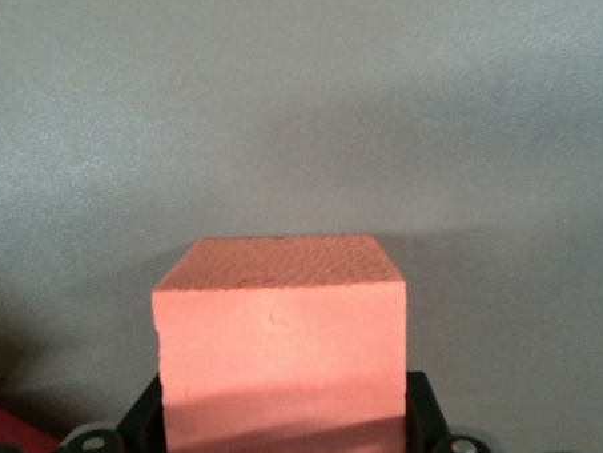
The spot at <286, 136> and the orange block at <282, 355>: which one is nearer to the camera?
the orange block at <282, 355>
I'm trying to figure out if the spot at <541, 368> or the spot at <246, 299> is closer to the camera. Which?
the spot at <246, 299>
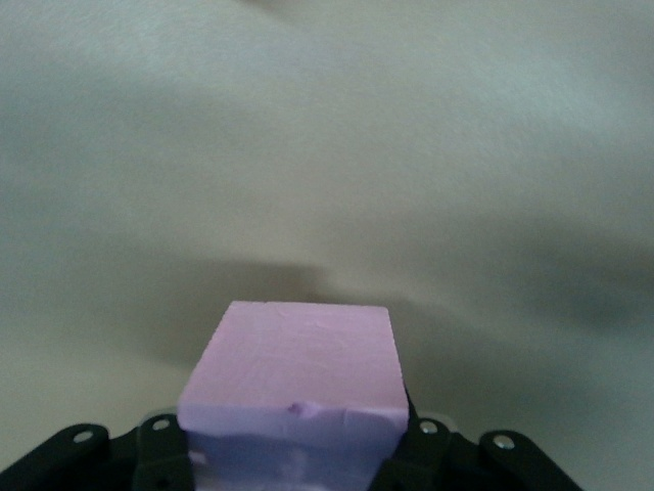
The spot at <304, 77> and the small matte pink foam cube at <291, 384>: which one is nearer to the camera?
the small matte pink foam cube at <291, 384>
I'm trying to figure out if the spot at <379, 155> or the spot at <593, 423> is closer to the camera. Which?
the spot at <379, 155>
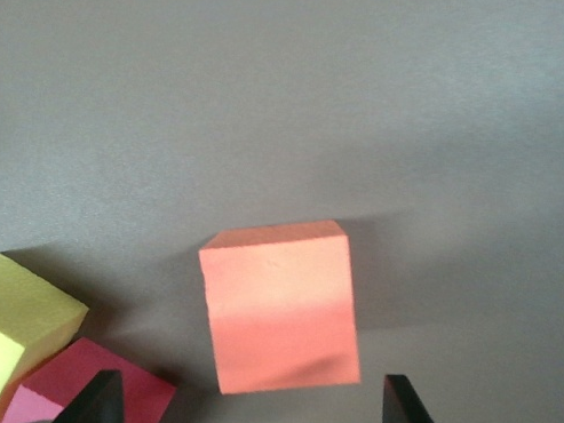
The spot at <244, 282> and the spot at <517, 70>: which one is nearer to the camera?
the spot at <244, 282>
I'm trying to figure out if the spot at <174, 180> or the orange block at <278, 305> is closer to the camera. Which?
the orange block at <278, 305>
